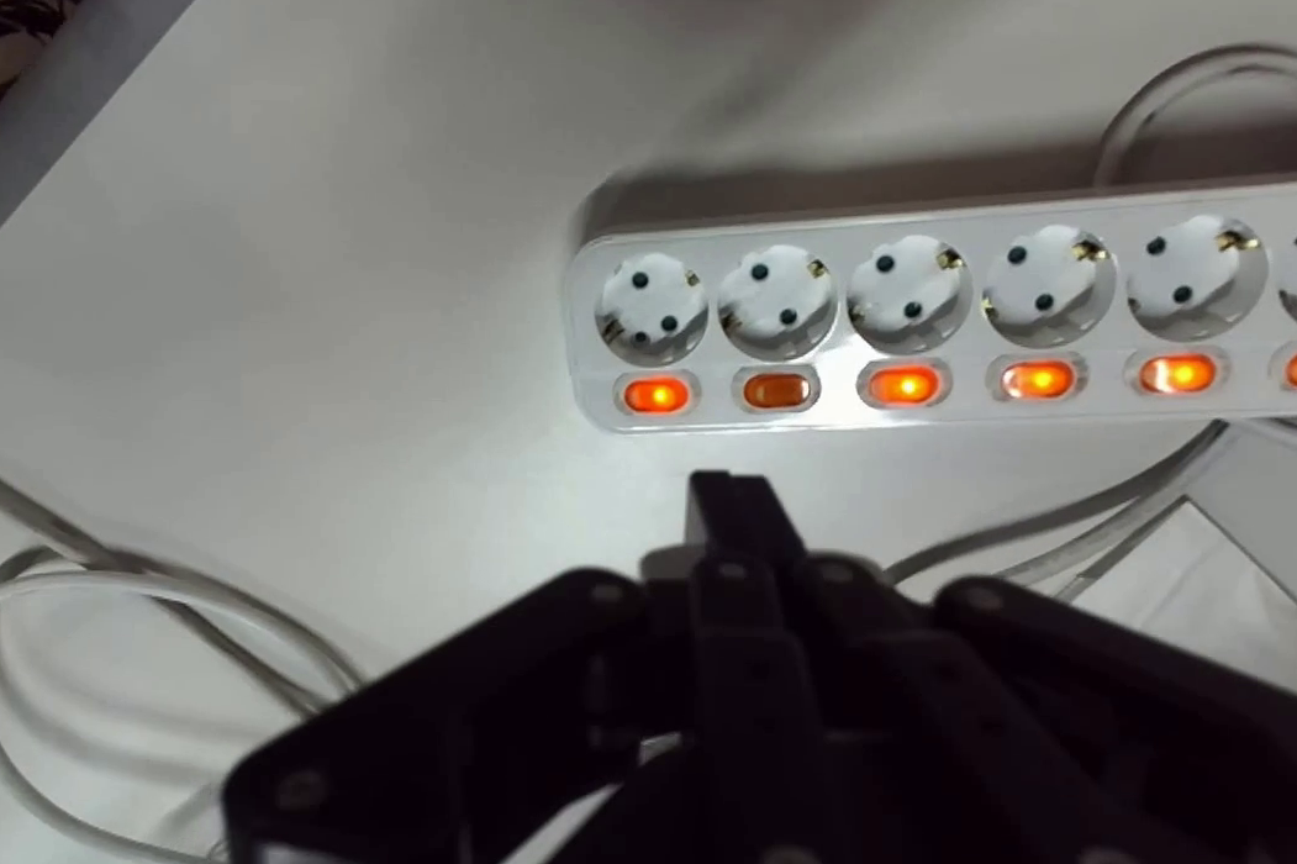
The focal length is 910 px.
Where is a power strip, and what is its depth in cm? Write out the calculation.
Position in the image: (1155, 304)
Edges: (958, 209), (970, 421)
Size in pixels = √((970 − 958)² + (421 − 209)²) = 212 px
Real size ≈ 7.1 cm
Distance from the camera = focal length × real size ÷ size in pixels = 910 × 7.1 ÷ 212 = 30.5 cm
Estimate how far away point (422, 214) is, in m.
0.350
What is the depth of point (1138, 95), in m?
0.306
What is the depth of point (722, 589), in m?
0.124
